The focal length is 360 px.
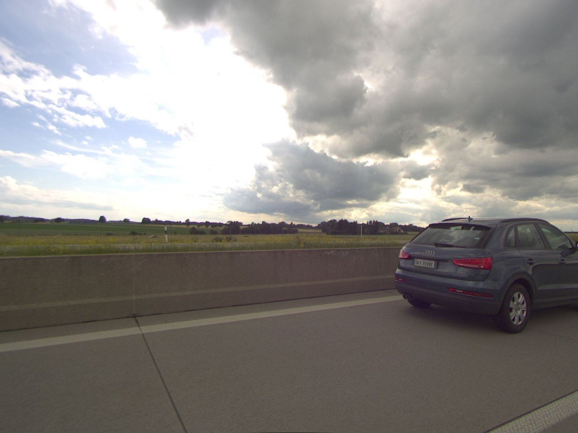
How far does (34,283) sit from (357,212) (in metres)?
4.54

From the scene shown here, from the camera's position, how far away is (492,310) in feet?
15.2

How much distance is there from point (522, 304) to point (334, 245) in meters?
3.19

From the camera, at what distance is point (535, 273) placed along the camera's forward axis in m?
5.13

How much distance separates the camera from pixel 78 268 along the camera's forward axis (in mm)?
5156

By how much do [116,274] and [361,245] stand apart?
373 centimetres

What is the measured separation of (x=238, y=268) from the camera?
634 cm

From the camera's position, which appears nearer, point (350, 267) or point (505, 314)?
point (350, 267)

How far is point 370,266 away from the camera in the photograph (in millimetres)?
3624

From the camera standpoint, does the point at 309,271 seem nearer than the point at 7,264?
Yes

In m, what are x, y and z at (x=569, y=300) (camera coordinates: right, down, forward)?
(5.53, 1.58, 6.91)

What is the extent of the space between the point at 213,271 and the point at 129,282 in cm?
130

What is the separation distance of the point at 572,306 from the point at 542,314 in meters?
1.09

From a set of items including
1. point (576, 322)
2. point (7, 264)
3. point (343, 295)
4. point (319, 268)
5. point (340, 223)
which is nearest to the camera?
point (343, 295)

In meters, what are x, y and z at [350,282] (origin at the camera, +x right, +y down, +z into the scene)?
(0.63, 0.64, 3.60)

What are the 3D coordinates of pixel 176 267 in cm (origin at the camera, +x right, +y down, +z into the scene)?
(-181, 79, 577)

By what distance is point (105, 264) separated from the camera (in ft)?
17.4

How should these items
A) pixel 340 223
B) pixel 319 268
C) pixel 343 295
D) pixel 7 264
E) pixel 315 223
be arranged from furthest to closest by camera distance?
1. pixel 7 264
2. pixel 315 223
3. pixel 340 223
4. pixel 319 268
5. pixel 343 295

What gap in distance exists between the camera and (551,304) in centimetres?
647

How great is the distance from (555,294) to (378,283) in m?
6.02

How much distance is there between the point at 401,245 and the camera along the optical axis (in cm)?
400

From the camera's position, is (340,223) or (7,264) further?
(7,264)

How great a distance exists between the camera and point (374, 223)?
3.92 m
